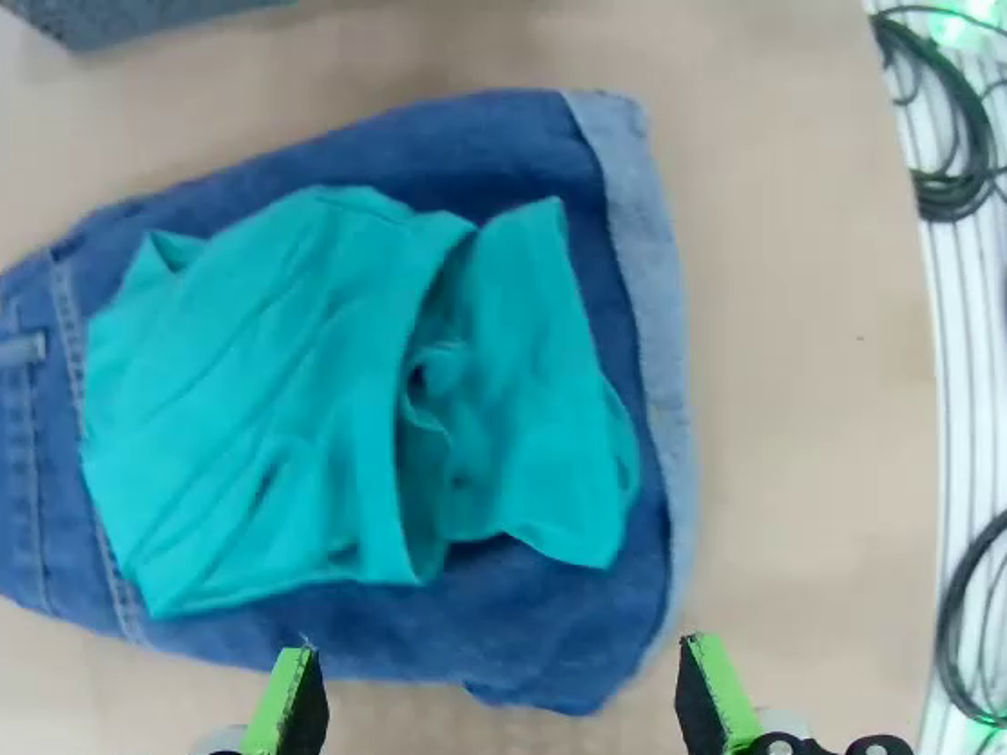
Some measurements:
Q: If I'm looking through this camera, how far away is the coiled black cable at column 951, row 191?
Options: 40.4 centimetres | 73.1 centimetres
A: 40.4 centimetres
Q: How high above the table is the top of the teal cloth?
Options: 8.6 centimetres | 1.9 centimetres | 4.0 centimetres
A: 8.6 centimetres
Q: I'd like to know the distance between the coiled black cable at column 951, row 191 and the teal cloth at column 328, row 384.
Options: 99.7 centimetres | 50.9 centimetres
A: 50.9 centimetres
